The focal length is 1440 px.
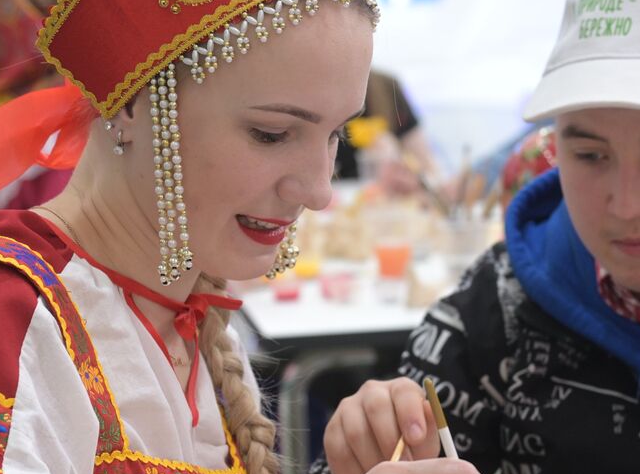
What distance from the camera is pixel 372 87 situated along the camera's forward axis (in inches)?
198

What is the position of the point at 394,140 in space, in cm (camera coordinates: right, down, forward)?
(25, -33, 492)

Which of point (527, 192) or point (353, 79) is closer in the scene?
point (353, 79)

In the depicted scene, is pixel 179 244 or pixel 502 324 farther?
pixel 502 324

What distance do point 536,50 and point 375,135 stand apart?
492 cm

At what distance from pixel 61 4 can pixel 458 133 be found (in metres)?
6.98

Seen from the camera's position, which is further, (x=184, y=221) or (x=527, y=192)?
(x=527, y=192)

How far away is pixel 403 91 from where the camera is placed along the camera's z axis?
6370 millimetres

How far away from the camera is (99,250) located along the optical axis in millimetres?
1487

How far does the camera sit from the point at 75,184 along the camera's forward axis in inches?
60.7

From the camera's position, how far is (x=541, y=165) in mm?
2933

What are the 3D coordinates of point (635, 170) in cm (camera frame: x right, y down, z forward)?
(40, -9, 184)

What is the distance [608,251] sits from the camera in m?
1.87

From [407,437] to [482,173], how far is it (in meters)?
2.34

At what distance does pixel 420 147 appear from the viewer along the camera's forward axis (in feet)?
16.3

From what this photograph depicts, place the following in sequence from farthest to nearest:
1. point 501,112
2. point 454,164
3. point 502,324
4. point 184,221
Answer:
point 501,112, point 454,164, point 502,324, point 184,221

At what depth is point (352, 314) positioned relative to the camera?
349 centimetres

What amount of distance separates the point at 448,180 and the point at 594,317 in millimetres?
2380

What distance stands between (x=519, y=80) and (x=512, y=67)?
0.34 meters

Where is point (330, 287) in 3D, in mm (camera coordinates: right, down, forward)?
(27, 127, 3639)

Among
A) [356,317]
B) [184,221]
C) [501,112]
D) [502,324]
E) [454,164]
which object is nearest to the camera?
[184,221]

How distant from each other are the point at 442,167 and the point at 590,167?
3.16 m

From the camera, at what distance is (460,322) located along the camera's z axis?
6.77 feet
